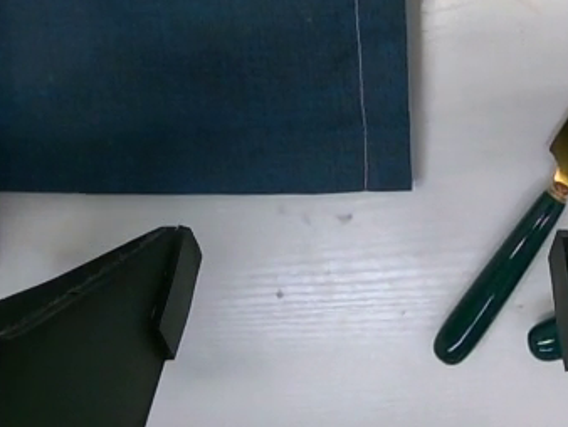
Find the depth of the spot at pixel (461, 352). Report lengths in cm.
around 25.7 cm

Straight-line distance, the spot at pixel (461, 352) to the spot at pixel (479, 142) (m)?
around 0.084 m

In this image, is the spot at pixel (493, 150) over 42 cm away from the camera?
no

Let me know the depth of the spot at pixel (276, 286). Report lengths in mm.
around 285 mm

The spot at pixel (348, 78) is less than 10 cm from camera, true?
no

